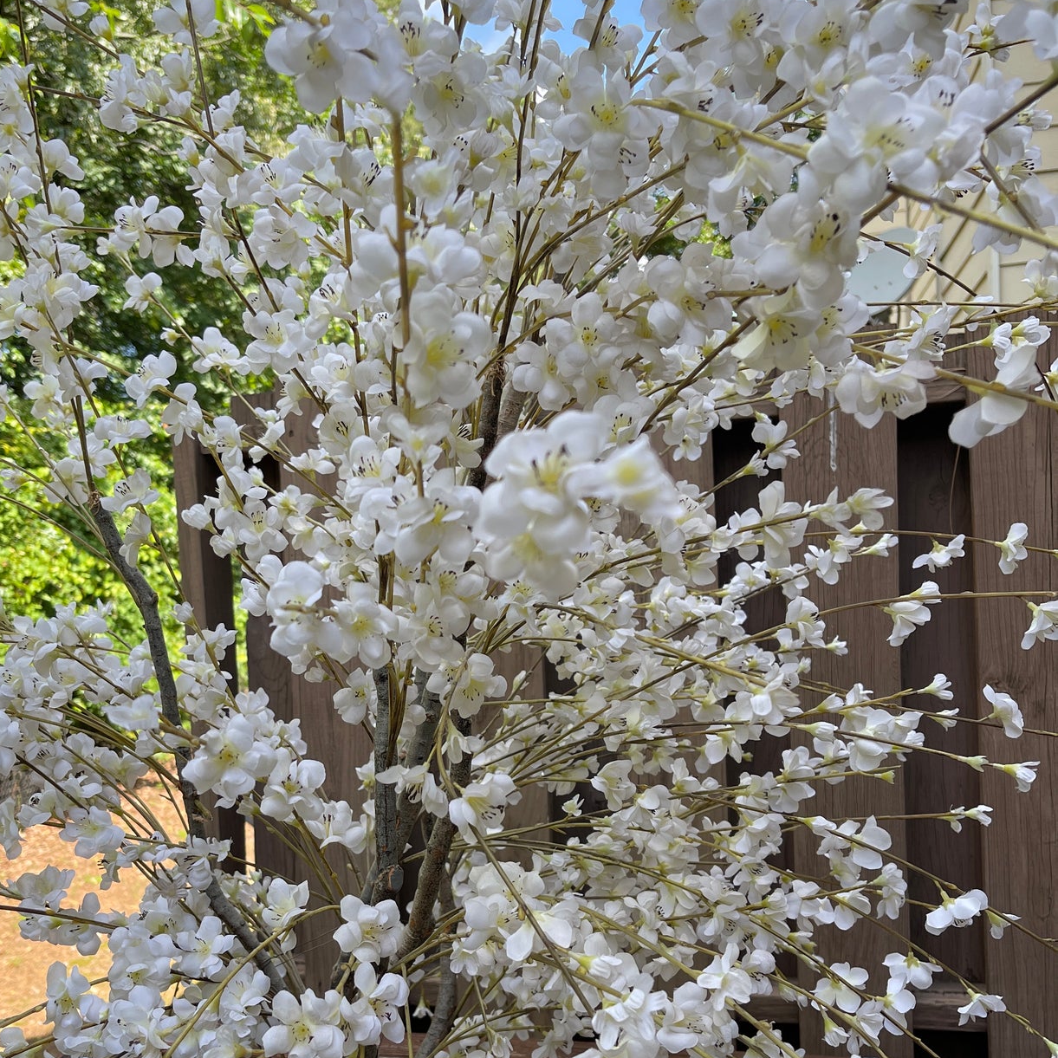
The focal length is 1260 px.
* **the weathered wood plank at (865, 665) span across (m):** 0.1
